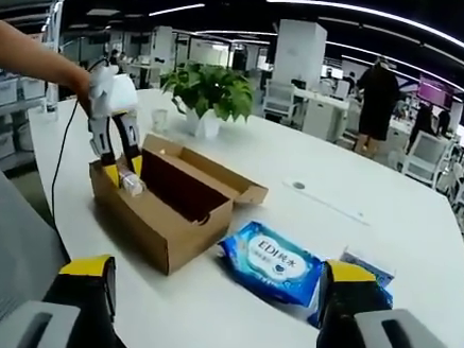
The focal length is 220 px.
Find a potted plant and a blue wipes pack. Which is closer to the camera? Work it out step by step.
Potted plant: at (213, 92), depth ≈ 81.9 cm
Blue wipes pack: at (271, 265), depth ≈ 33.1 cm
Depths: 33.1 < 81.9
Closer: blue wipes pack
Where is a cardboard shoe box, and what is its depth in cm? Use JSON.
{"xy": [181, 214], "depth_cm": 47.4}
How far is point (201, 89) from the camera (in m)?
0.798
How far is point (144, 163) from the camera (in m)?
0.556
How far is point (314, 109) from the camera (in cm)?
304.3
